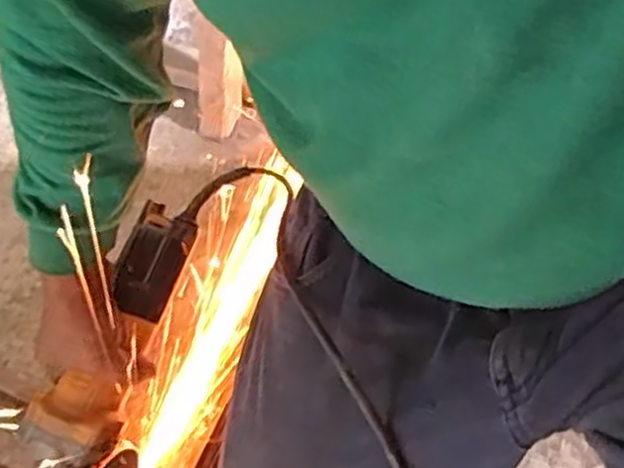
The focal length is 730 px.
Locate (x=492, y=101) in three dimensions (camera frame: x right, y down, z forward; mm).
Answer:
(61, -45, 236)

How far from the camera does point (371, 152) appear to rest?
0.983ft

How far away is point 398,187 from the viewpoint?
305 millimetres

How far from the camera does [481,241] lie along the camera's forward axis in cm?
30.9

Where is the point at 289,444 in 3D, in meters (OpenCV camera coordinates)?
(-0.011, 0.131, 0.479)

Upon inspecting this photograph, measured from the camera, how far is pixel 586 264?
0.983 ft

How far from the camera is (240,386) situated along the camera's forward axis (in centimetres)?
51.4

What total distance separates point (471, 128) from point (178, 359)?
54.3cm

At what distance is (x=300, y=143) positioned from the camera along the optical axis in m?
0.351

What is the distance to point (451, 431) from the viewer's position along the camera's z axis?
0.411 meters

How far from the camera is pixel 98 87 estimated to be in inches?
18.54

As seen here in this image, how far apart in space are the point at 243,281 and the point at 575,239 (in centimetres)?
52.2

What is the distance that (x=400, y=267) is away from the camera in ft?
1.180

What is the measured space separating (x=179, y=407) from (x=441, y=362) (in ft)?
1.196

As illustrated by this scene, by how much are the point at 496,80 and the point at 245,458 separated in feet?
1.138

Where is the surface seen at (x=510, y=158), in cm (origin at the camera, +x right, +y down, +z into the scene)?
(7.3, -2.8, 25.5)
